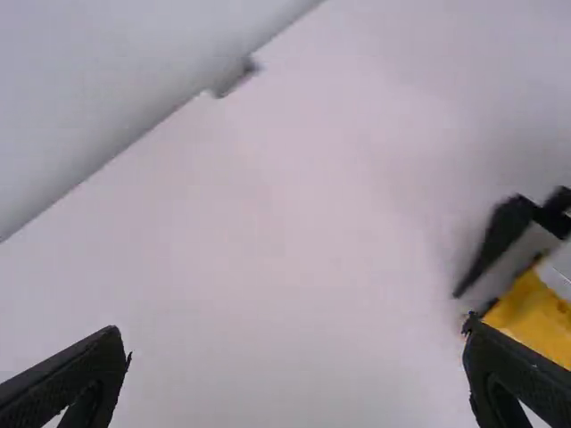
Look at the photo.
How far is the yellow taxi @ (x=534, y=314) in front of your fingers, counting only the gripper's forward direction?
0.098 meters

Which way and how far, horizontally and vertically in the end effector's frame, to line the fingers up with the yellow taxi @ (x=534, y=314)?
right by 0.151 meters, down by 0.077 meters

